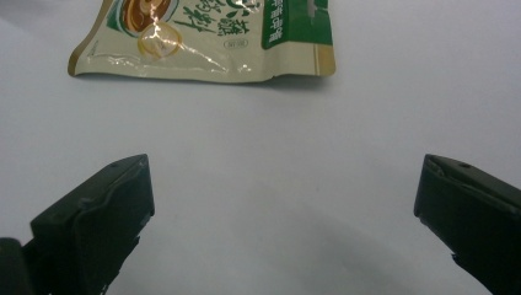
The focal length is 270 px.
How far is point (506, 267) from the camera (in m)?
0.06
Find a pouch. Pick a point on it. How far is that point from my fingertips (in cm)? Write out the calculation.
Where the fingertips would meet: at (281, 162), depth ≈ 11.2 cm
Pouch: at (210, 37), depth ≈ 18.8 cm
Ahead = object depth - fingertip depth = 18.8 - 11.2 = 7.6 cm
Right of the fingertips ≈ -4.4 cm
Down from the fingertips ≈ -8.4 cm
Total distance = sqrt(ahead^2 + right^2 + down^2) = sqrt(7.6^2 + (-4.4)^2 + (-8.4)^2) = 12.2 cm
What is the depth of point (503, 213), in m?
0.06
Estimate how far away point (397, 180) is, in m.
0.15
